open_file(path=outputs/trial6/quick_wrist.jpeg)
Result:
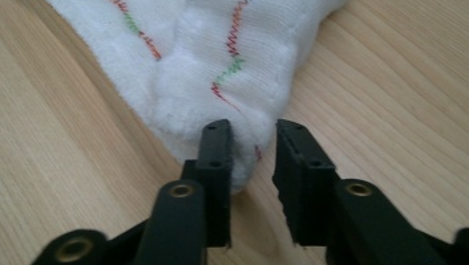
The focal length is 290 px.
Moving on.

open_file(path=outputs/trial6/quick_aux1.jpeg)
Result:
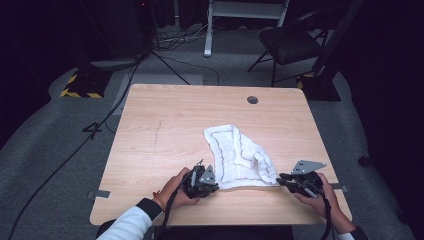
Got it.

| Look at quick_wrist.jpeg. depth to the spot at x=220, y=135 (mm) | 88 |
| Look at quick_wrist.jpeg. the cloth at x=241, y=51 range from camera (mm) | 113 |
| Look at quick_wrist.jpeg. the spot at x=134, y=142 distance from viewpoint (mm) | 132 |
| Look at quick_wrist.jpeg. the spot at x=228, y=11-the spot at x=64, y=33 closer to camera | spot at x=228, y=11 |
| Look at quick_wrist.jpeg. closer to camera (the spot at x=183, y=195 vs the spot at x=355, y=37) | spot at x=183, y=195 |
